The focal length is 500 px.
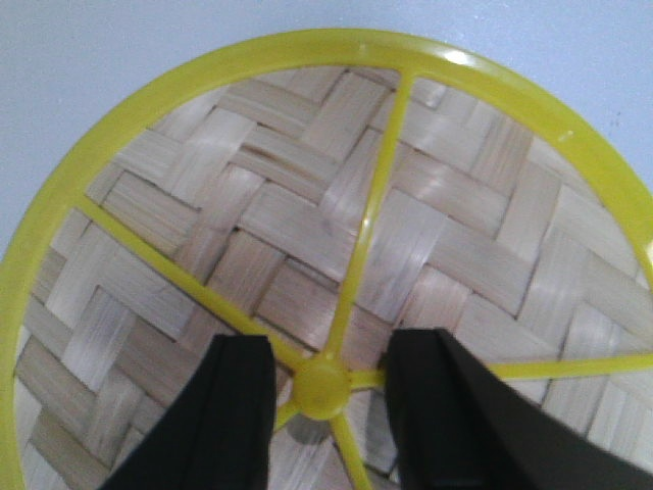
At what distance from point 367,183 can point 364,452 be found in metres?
0.069

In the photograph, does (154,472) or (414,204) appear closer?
(154,472)

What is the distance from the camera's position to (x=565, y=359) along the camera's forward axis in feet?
0.436

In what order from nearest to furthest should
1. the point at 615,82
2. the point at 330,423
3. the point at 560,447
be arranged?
the point at 560,447
the point at 330,423
the point at 615,82

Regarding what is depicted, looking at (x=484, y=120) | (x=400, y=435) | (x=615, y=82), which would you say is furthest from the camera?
(x=615, y=82)

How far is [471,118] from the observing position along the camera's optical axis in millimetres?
149

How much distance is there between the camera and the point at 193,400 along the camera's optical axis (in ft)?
0.291

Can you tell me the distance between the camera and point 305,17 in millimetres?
300

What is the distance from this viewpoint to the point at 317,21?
299 millimetres

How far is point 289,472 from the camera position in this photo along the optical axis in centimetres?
12.5

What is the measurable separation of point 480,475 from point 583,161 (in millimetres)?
108

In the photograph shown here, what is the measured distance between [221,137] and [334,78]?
1.51 inches

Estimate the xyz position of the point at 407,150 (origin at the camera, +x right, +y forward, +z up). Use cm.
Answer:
(2.4, 14.3, 2.3)

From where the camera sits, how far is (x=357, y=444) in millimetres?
125

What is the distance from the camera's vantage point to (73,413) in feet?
0.456

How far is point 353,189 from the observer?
5.43 inches

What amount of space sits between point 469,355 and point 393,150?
0.065 metres

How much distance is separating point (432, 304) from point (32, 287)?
4.56 inches

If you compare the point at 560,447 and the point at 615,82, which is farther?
the point at 615,82

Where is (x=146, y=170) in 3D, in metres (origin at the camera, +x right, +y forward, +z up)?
(-0.052, 0.149, 0.018)

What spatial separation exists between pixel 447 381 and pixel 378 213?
0.174 feet

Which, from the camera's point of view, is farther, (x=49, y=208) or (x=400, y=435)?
(x=49, y=208)

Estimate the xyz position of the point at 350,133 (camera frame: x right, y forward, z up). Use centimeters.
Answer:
(0.8, 14.4, 2.9)
